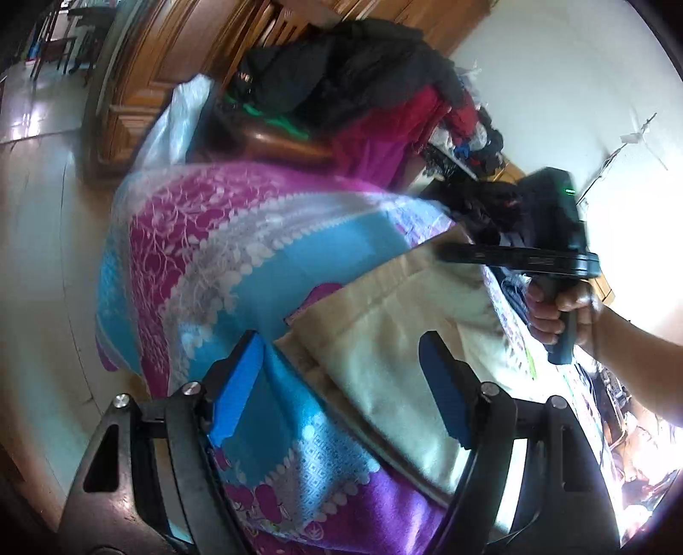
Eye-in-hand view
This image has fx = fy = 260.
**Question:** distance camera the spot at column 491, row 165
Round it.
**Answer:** 1.4 metres

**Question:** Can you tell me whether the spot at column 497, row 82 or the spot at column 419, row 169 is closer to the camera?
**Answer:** the spot at column 419, row 169

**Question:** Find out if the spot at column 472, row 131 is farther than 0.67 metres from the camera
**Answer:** yep

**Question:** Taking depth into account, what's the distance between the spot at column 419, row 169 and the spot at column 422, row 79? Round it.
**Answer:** 0.5 metres

